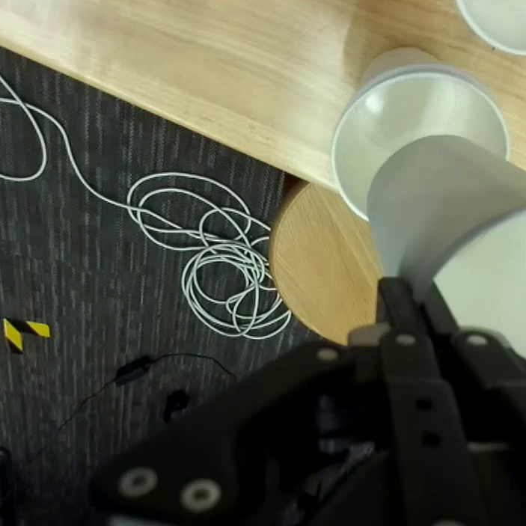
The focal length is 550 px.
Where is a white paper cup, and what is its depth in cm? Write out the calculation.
Pixel: (419, 100)
Endpoints: (331, 155), (483, 88)
Apparent size = sqrt((483 - 331)**2 + (155 - 88)**2) = 166 px
Actual size ~ 7.0 cm
Distance = focal length * actual size / apparent size = 550 * 7.0 / 166 = 23.2 cm
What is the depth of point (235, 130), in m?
0.36
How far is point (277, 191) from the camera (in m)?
1.43
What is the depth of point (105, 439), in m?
2.02
